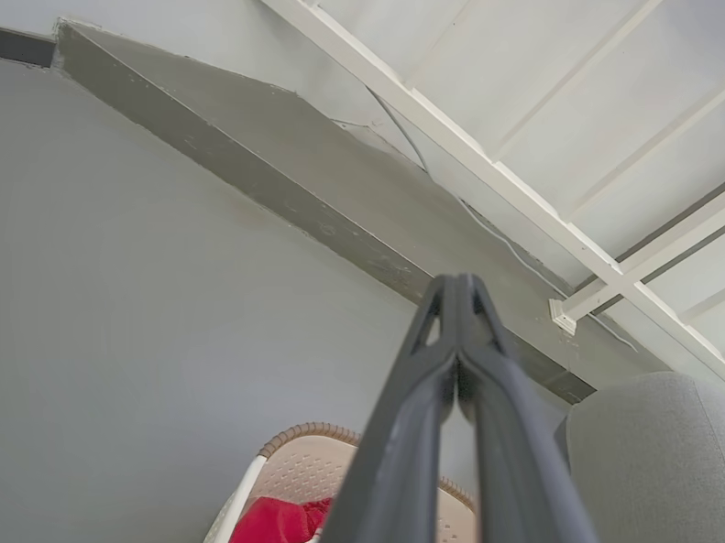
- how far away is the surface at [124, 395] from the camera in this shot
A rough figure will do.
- about 491 mm
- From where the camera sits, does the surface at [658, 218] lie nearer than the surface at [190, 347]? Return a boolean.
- false
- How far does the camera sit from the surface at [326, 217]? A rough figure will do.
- about 743 mm
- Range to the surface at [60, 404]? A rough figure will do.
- about 458 mm
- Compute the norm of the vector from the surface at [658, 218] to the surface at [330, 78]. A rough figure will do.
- about 818 mm
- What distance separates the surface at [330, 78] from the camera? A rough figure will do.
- about 878 mm
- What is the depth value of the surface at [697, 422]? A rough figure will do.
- about 514 mm
